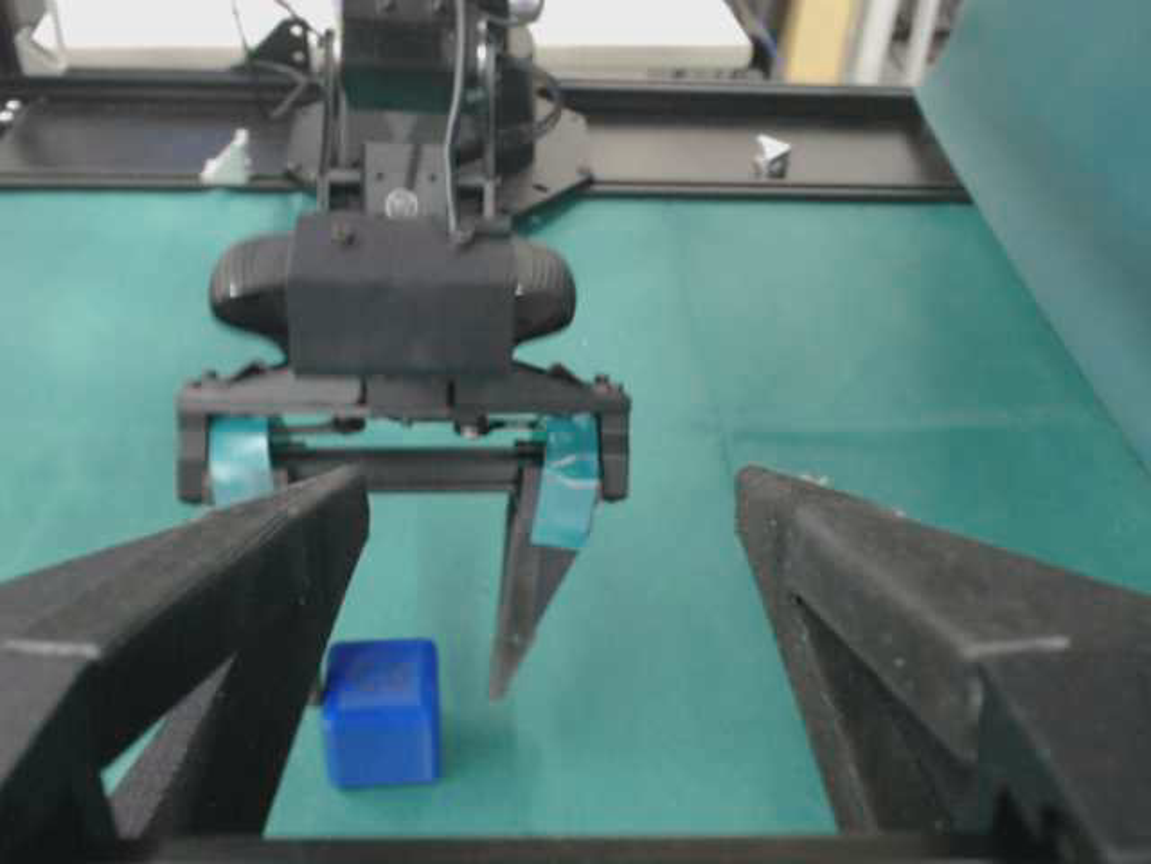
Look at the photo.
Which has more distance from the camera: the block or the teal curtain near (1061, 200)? The teal curtain.
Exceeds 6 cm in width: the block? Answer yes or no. No.
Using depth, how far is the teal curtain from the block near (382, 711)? 47 cm.
